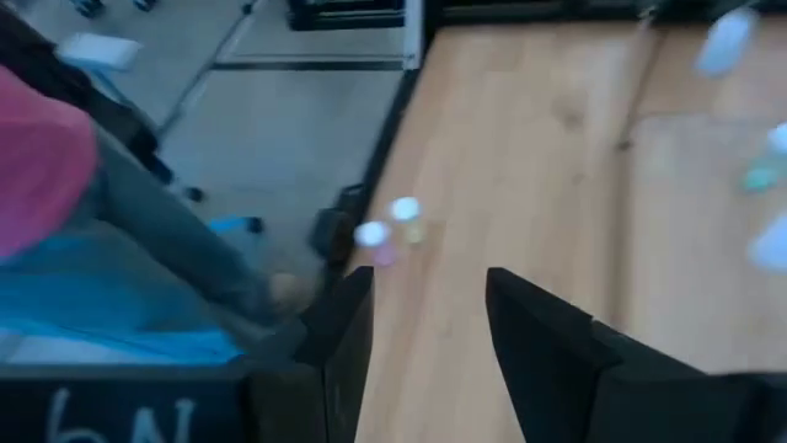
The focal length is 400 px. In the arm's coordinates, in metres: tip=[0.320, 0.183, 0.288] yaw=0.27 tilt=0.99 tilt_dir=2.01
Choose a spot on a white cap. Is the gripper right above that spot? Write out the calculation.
White cap: at (373, 233)
Going straight down, the gripper lands at: (491, 427)
Offset right in the image ≈ -0.092 m
Offset up in the image ≈ 0.174 m
Image right, in the arm's axes = (cos(yaw), sin(yaw)) = (cos(0.27), sin(0.27)) = (0.964, 0.267)
Image up, in the arm's axes = (-sin(yaw), cos(yaw)) = (-0.267, 0.964)
Move = offset right × image right + offset up × image up = -0.092 × (0.964, 0.267) + 0.174 × (-0.267, 0.964) = (-0.135, 0.143) m
Target = tip + move = (0.320, 0.183) + (-0.135, 0.143) = (0.185, 0.326) m
Length of the move = √((-0.135)² + 0.143²) = 0.197 m
Lined up (within 0.02 m)? 0.197 ≥ 0.02, so no
